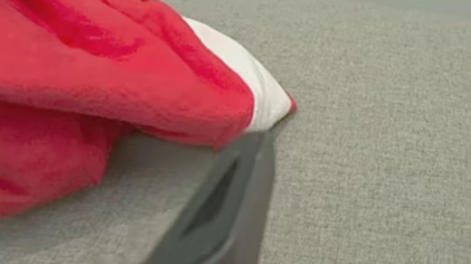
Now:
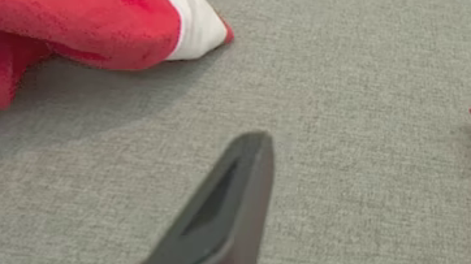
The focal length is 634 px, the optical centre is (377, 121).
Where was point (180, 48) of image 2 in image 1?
[253, 123]
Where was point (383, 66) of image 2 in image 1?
[437, 131]
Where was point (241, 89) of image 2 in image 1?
[307, 158]
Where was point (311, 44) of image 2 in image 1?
[368, 112]
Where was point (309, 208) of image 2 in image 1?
out of view
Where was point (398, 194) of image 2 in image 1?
[462, 258]
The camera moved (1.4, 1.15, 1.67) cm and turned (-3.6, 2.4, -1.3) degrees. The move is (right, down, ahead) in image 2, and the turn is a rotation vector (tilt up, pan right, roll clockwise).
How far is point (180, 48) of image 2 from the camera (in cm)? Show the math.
In image 1: (253, 123)
Lens distortion: small
Corrected for the turn = (253, 123) rotated by (3.6, -2.4, 1.3) degrees = (225, 80)
Disparity in x = 225 - 180 = 45 px
Pixels from centre = 225 - 377 = -152 px
Depth = (focal length * move right - pixels from centre * move ahead) / disparity = (634 * 1.4 - (-152) * 1.67) / 45 = (887.6 - (-253.84)) / 45 = 1141.44 / 45 = 25.4 cm
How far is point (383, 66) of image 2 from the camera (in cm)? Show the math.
In image 1: (437, 131)
Lens distortion: small
Corrected for the turn = (437, 131) rotated by (3.6, -2.4, 1.3) degrees = (411, 92)
Disparity in x = 411 - 383 = 28 px
Pixels from centre = 411 - 377 = 34 px
Depth = (focal length * move right - pixels from centre * move ahead) / disparity = (634 * 1.4 - 34 * 1.67) / 28 = (887.6 - 56.78) / 28 = 830.82 / 28 = 29.7 cm
